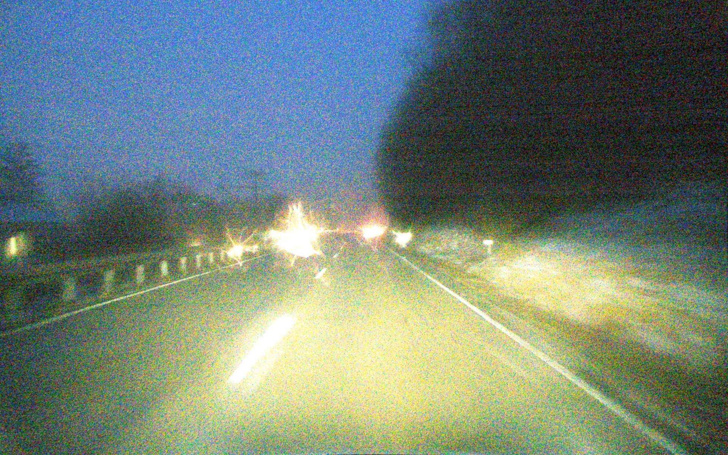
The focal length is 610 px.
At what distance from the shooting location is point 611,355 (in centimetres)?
683

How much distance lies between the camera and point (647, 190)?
1403 centimetres

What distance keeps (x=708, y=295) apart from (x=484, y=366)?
3217mm

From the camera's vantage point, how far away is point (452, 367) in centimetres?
676

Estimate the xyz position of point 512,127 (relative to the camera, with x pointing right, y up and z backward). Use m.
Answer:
(6.68, 4.29, -28.65)

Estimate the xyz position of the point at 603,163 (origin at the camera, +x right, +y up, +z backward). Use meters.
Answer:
(6.61, 1.61, -17.33)

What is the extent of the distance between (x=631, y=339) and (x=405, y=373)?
317cm

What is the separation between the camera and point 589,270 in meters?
11.5

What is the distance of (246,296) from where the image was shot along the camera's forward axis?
1312 cm

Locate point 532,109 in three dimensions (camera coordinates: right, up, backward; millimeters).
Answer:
(6310, 4209, -23741)

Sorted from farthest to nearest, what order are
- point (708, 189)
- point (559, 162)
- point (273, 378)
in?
point (559, 162) > point (708, 189) > point (273, 378)

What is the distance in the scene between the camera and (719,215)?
32.4ft

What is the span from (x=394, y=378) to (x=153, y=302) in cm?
722

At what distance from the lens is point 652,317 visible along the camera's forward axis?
8.00 metres

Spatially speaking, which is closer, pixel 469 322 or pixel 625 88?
pixel 469 322

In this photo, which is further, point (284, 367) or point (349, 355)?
point (349, 355)

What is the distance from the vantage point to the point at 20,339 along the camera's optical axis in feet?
27.5

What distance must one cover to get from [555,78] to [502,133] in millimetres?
7857

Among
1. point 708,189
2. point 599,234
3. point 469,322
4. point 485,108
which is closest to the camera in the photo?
point 469,322

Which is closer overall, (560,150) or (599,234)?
(599,234)

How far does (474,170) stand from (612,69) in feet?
75.5

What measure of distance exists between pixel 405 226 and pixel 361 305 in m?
31.1

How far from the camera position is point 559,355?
7385 mm
